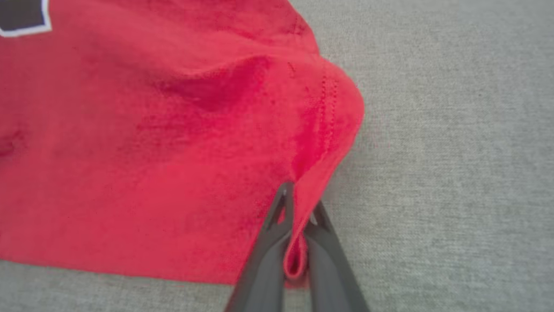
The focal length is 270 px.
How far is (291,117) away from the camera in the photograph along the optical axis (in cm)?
11.9

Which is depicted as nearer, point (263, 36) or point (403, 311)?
point (403, 311)

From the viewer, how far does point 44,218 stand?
13.6cm

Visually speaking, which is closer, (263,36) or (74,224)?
(74,224)

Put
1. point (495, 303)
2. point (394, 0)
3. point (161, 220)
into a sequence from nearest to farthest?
point (495, 303) → point (161, 220) → point (394, 0)

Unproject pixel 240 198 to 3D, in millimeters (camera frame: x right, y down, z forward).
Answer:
(-17, 20, 122)

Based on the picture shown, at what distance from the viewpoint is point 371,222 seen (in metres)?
0.112

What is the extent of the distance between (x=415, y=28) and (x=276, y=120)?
0.459 feet

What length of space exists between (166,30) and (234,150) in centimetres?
7.1

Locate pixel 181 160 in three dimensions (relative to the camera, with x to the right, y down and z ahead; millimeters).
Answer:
(-47, 2, 134)

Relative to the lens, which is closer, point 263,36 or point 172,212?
point 172,212

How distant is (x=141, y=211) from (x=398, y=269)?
0.118 metres

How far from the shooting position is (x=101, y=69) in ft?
0.414

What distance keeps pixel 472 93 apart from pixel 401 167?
0.066 meters

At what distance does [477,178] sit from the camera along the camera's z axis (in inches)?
4.49

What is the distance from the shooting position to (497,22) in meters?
0.179

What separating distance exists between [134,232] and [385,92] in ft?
0.499

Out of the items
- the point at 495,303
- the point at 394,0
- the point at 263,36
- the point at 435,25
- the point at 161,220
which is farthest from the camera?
the point at 394,0

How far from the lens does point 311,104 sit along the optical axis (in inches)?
4.54

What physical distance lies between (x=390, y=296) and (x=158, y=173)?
118 millimetres

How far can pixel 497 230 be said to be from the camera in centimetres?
10.1

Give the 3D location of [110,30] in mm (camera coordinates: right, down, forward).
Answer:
(-74, -56, 121)

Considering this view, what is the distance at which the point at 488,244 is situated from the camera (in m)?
0.098
